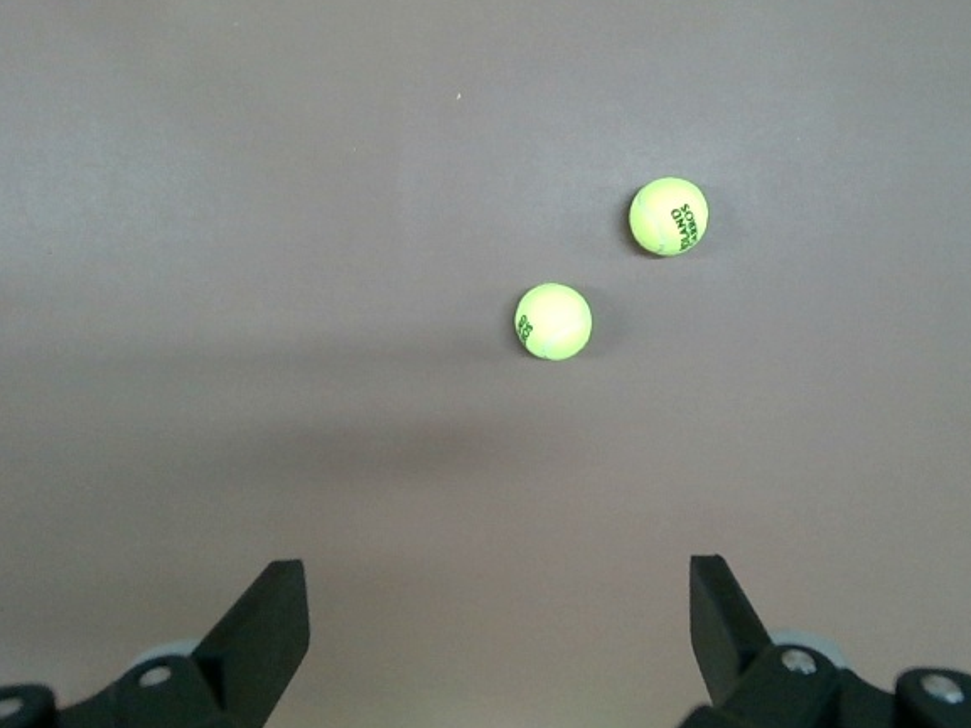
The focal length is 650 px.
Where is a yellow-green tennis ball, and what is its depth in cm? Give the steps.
Pixel: (555, 321)
Edge pixels: (553, 283), (553, 359)
Span in pixels = 359 - 283 = 76 px
Actual span: about 6.7 cm
Distance from the camera = focal length * actual span / span in pixels = 650 * 6.7 / 76 = 57.3 cm
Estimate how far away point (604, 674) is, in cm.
66.8
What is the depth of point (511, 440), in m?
0.637
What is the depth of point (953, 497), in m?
0.647
